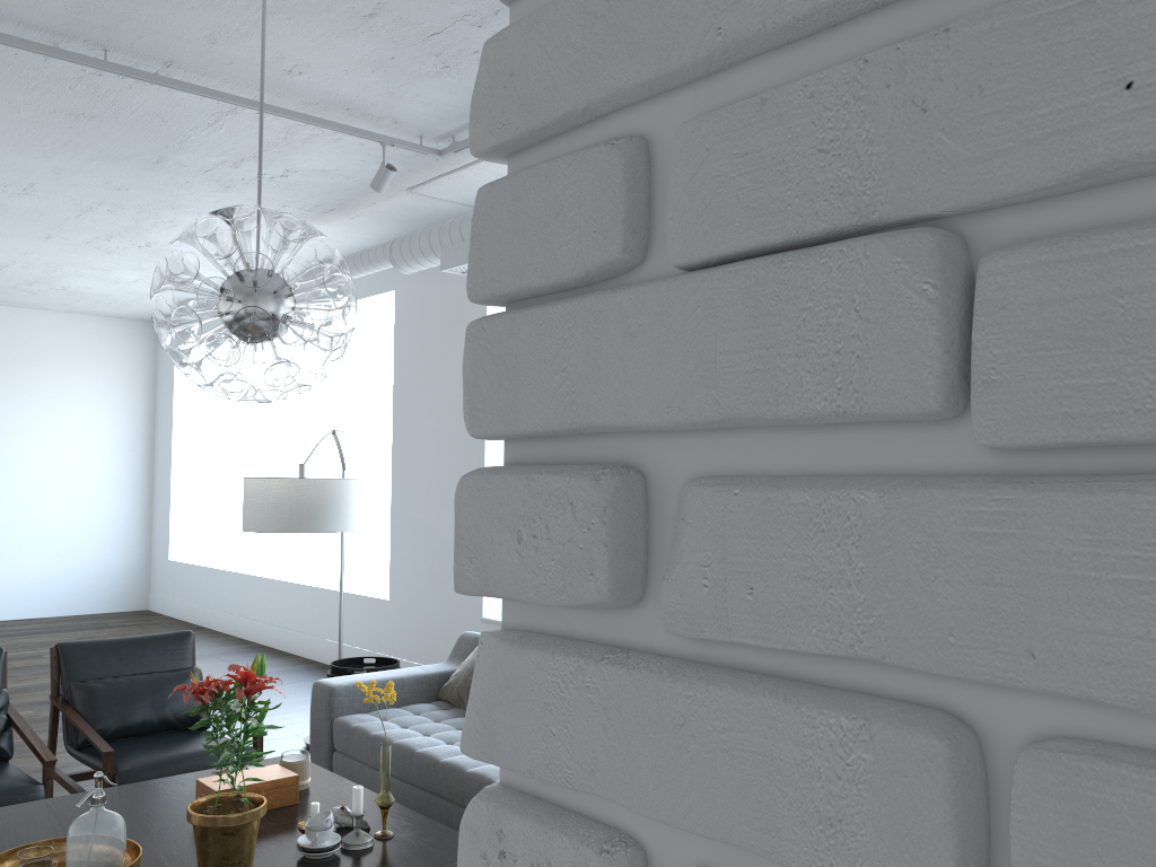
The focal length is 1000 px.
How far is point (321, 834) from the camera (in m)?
2.777
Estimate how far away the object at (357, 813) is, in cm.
290.9
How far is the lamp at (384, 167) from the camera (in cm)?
499.0
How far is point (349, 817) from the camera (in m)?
3.014
